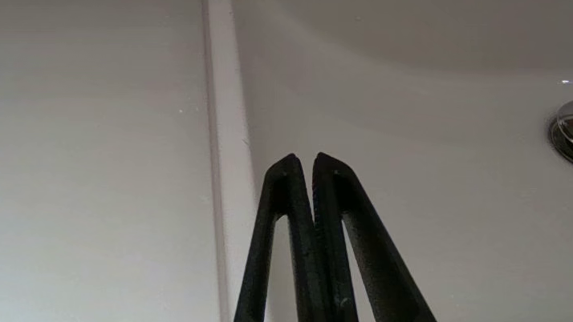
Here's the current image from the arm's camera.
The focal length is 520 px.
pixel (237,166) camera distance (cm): 27
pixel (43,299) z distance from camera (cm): 28
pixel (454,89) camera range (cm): 46
